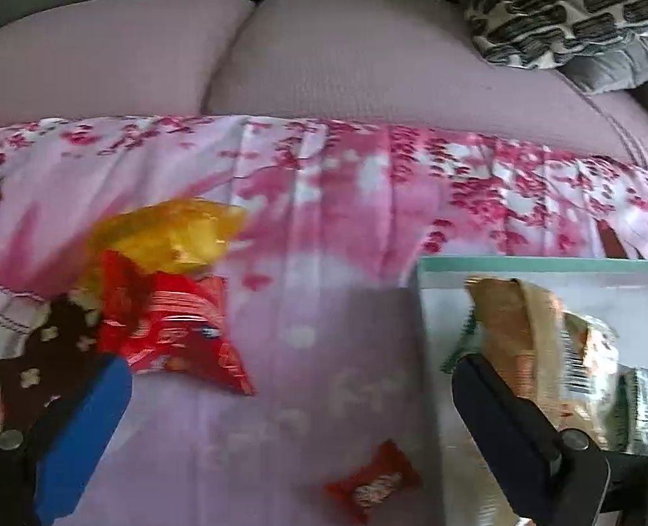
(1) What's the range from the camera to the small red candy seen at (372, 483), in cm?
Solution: approx. 15.9 centimeters
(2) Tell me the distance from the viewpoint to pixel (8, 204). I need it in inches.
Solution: approx. 9.5 inches
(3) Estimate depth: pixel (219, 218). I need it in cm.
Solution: approx. 20.8 centimeters
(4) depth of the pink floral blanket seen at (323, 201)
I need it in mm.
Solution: approx. 277 millimeters
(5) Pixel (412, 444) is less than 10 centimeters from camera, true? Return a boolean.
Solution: false
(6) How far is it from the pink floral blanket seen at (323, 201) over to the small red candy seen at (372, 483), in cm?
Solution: approx. 18.7 centimeters
